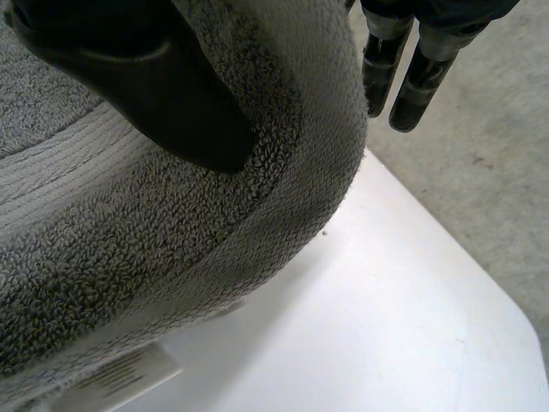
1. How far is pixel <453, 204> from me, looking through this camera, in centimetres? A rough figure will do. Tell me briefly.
About 53cm from the camera.
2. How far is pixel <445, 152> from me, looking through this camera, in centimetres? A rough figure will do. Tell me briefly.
About 52cm from the camera.
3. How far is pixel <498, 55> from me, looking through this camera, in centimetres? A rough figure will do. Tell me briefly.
About 46cm from the camera.
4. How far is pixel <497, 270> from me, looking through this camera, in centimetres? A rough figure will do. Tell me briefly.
About 52cm from the camera.
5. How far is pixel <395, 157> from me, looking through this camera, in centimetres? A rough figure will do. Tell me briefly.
About 56cm from the camera.
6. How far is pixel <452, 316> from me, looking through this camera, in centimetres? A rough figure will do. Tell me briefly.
About 38cm from the camera.
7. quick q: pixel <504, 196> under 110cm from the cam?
yes
